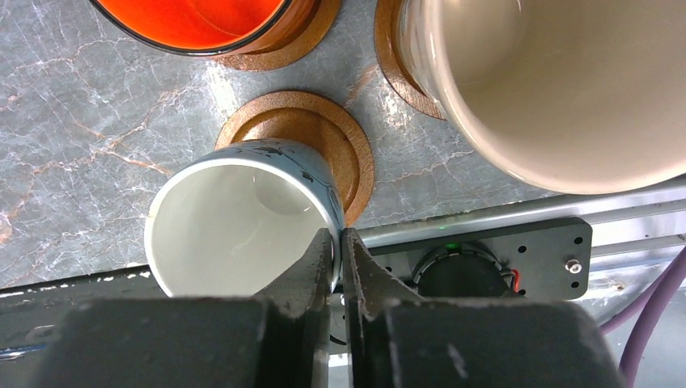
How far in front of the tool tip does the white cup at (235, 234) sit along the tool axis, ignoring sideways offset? 2 cm
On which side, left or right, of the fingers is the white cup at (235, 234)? Left
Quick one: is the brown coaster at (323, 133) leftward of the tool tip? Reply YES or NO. YES
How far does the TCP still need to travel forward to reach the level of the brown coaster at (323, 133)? 9 cm
